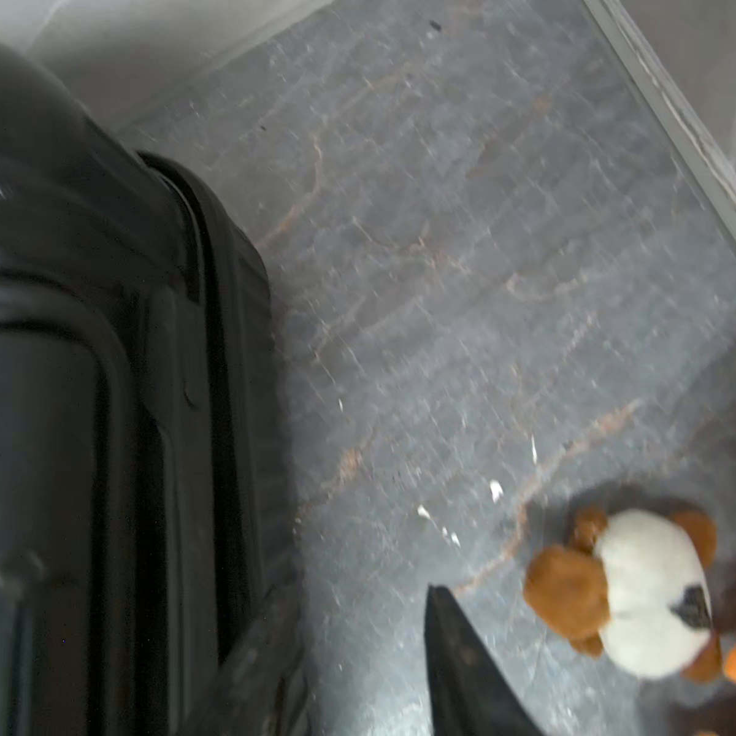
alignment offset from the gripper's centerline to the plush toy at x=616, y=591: 5 in right, 4 in down
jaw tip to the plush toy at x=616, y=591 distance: 7 in
